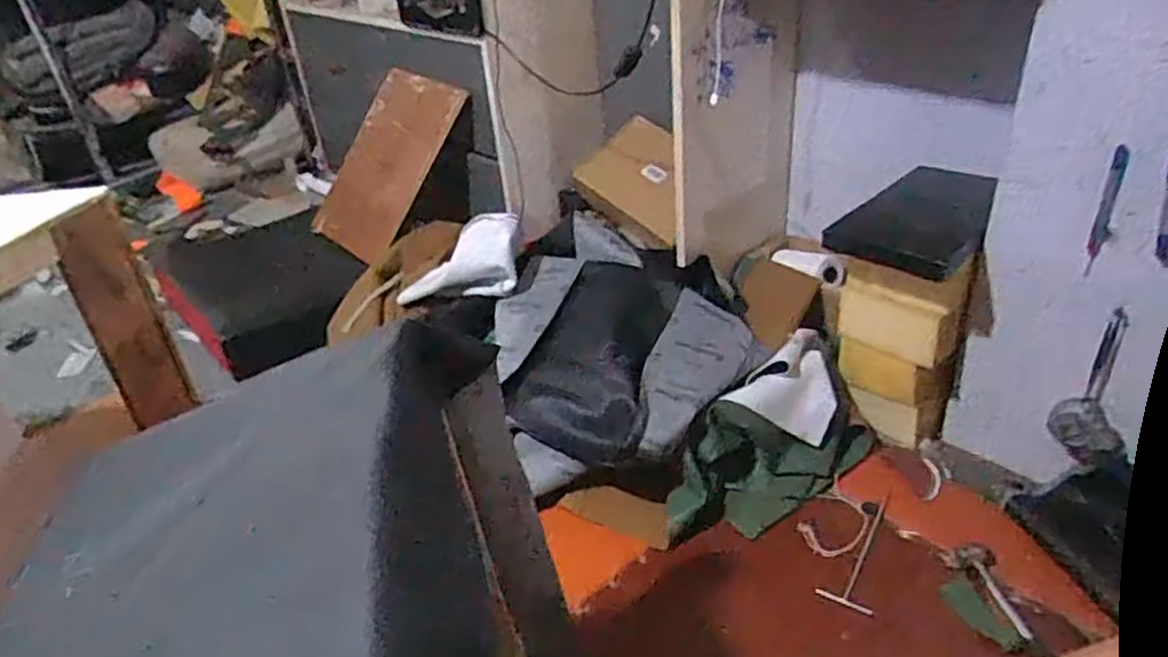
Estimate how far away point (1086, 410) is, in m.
0.922
